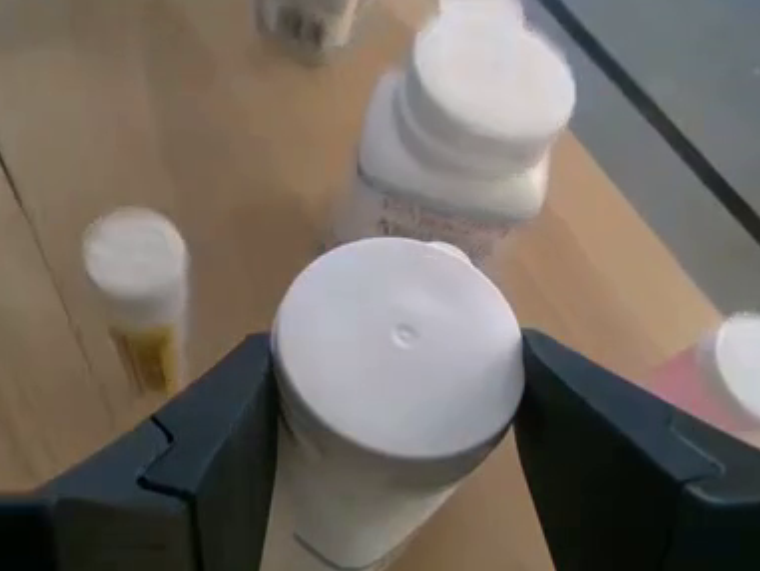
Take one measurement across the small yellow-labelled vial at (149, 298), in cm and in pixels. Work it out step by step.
True span: about 1.8 cm
Opposite edges: (106, 317), (189, 283)
Span in pixels = sqrt((189 - 106)^2 + (317 - 283)^2) = 90 px
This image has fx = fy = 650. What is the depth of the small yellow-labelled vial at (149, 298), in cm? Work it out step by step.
Depth = focal length * true span / span in pixels = 650 * 1.8 / 90 = 13.0 cm
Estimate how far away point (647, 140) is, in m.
1.706
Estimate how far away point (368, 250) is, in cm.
10.6
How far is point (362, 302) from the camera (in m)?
0.099
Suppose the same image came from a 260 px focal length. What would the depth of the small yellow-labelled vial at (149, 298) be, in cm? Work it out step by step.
Depth = focal length * true span / span in pixels = 260 * 1.8 / 90 = 5.2 cm
